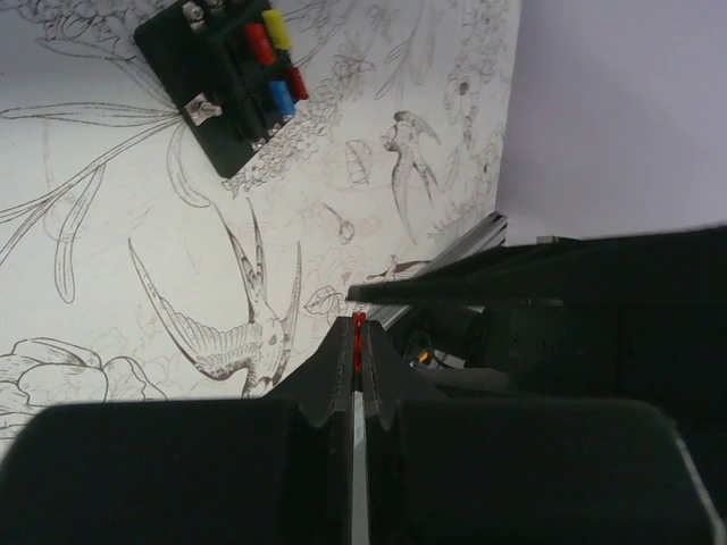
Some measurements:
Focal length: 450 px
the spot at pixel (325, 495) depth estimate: 6.3 centimeters.
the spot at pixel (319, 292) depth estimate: 37.1 centimeters.
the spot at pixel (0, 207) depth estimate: 17.5 centimeters.
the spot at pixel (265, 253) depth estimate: 30.5 centimeters.
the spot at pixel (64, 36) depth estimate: 17.7 centimeters.
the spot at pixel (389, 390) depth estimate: 8.5 centimeters.
